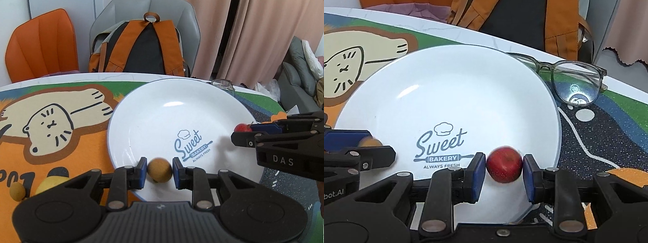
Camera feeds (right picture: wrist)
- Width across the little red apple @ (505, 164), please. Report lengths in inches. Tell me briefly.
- The physical width of the little red apple @ (505, 164) comes out to 0.9 inches.
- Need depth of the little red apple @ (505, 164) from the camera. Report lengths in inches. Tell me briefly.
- The depth of the little red apple @ (505, 164) is 5.3 inches.
